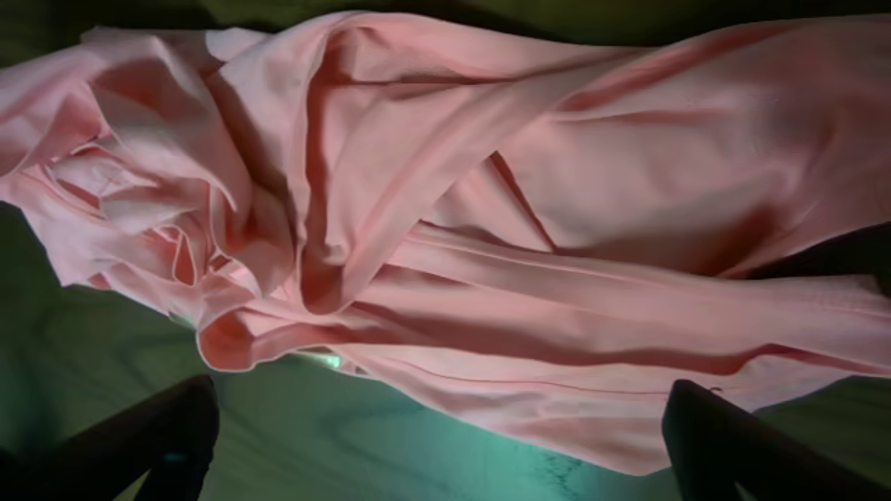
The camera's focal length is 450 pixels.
How far do I shift left or right to line up with the pink cloth at pixel (478, 208)? Answer: Right 1.6 centimetres
Looking down the gripper's axis, how far ahead of the tips is the pink cloth at pixel (478, 208)? Answer: 11.9 centimetres
Up or down from the gripper's aim in the wrist cam: how far to the pink cloth at pixel (478, 208)? Answer: Up 0.4 centimetres
